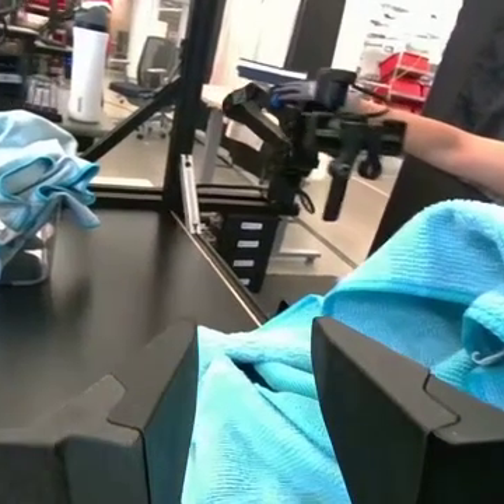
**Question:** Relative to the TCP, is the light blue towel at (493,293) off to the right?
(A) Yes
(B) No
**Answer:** A

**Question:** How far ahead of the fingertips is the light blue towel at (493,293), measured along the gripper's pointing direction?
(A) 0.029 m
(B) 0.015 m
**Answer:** A

